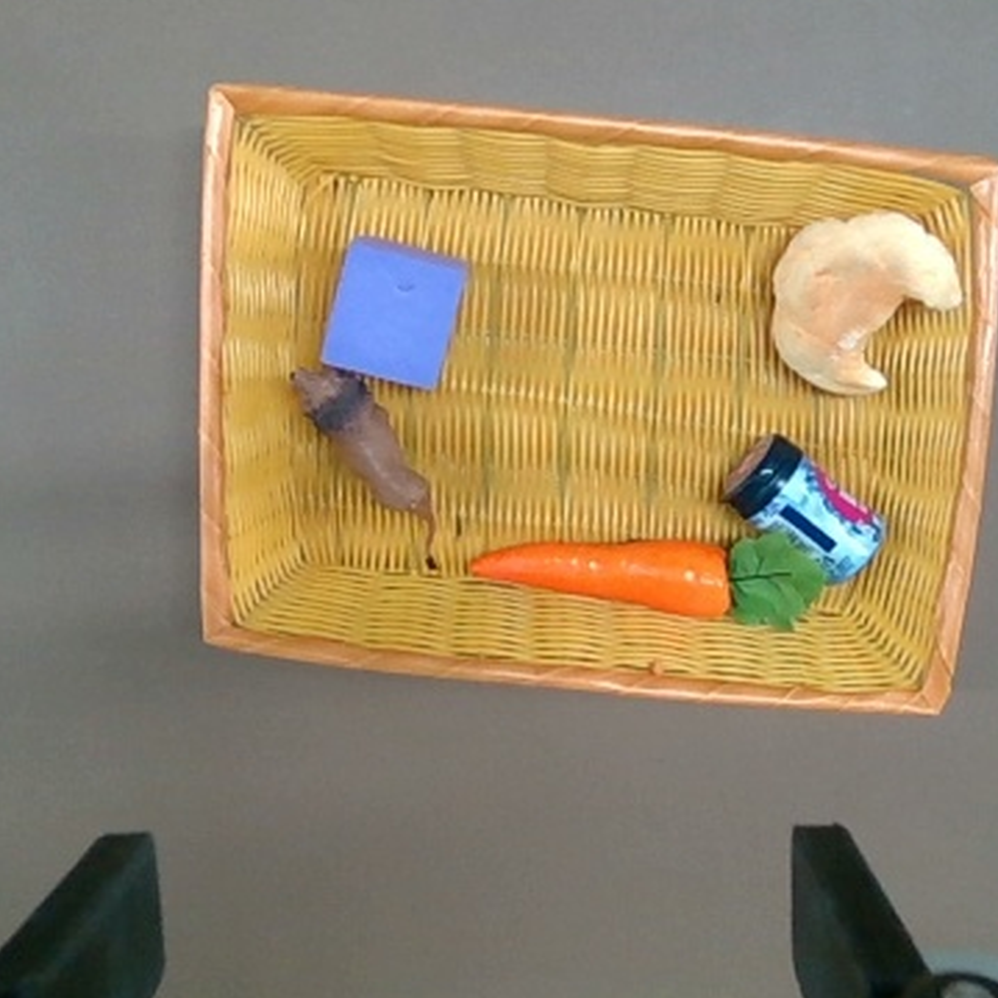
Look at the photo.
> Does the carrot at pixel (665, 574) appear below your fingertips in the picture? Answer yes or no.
No.
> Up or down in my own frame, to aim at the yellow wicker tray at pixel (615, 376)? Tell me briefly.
Up, as the camera sees it.
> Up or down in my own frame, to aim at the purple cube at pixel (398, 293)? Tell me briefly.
Up, as the camera sees it.
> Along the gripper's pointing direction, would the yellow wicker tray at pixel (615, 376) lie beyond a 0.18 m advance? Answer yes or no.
Yes
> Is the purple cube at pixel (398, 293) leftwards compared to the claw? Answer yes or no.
Yes
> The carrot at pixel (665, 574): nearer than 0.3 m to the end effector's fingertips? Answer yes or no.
No
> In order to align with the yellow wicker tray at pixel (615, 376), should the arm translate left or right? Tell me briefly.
Going by the photo, right.
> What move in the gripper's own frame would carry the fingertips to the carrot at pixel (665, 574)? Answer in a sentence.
Move the gripper 0.077 m right, 0.055 m down and 0.416 m forward.
